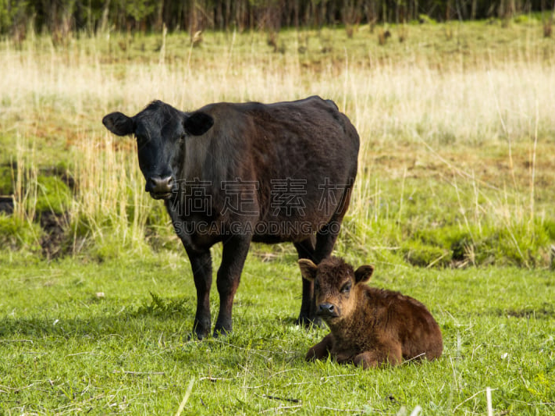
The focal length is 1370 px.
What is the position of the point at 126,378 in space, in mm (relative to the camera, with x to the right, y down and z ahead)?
(-1148, 1303, 10419)

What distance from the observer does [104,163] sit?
28028mm

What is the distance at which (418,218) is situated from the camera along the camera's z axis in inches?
946

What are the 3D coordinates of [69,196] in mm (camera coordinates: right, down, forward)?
(-3828, -216, 25197)

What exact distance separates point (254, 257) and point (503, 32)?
1610 inches

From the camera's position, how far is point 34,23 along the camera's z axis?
205 feet

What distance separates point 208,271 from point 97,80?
83.4ft

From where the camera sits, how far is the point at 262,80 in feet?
110

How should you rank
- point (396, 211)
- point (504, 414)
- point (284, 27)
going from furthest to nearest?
1. point (284, 27)
2. point (396, 211)
3. point (504, 414)

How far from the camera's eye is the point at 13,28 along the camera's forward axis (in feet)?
196

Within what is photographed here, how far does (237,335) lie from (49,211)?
12488 mm

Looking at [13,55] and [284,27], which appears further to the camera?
[284,27]

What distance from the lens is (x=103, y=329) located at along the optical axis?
13640 millimetres

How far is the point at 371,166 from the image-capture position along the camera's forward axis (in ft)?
94.8

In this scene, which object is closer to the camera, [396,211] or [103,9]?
[396,211]

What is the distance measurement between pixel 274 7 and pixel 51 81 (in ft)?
51.8

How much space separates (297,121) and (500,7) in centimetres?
5382

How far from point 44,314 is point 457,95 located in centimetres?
2325

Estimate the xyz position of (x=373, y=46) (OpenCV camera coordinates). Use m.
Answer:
(3.83, -6.45, 54.67)

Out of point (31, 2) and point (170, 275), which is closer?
point (170, 275)

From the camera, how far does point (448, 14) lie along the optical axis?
67.0 metres

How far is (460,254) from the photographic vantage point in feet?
73.9

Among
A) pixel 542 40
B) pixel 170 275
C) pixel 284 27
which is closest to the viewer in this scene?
pixel 170 275
